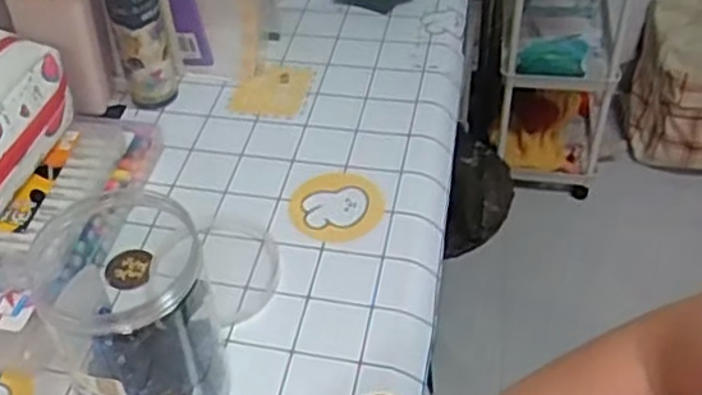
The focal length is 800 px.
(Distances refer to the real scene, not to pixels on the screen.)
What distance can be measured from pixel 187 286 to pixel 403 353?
0.184m

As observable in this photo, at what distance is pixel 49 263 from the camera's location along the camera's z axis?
0.603 meters

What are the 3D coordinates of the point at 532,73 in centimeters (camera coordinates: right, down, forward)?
(35.7, -24.7, 159.7)

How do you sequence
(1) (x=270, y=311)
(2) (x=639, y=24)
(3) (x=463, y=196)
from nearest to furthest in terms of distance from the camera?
1. (1) (x=270, y=311)
2. (3) (x=463, y=196)
3. (2) (x=639, y=24)

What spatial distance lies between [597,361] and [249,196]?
0.362 meters

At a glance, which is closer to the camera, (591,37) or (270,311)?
(270,311)

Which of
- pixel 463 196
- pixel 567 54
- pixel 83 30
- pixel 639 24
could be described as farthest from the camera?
pixel 639 24

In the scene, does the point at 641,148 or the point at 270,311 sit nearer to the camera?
the point at 270,311

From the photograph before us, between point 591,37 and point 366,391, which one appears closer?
point 366,391

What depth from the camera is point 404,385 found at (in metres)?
0.571

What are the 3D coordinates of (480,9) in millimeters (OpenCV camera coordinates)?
(297, -435, 1846)

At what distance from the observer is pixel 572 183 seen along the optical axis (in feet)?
5.882

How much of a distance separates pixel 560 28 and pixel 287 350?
4.535ft

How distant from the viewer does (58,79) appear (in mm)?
647

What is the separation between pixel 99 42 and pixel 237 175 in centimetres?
18.7

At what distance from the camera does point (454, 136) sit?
77.6 cm

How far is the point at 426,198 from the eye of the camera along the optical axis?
0.709 meters

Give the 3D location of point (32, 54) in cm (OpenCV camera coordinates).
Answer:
(-26.0, -11.7, 62.7)

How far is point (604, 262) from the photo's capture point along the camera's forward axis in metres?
1.767

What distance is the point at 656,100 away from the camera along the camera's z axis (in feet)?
5.905

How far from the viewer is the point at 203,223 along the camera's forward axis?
0.672m

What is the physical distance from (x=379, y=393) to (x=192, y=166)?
28.3 centimetres

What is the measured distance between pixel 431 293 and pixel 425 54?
323mm
